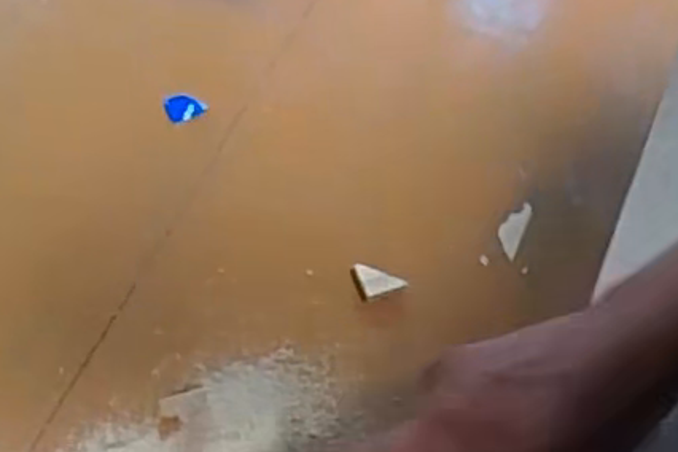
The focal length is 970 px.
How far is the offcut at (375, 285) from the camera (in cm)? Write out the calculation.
Endpoints: (353, 282), (406, 282)
Real size ≈ 3.1 cm
Size in the image = 406 - 353 = 53 px
Distance = focal length · real size / size in the image = 970 · 3.1 / 53 = 56.7 cm
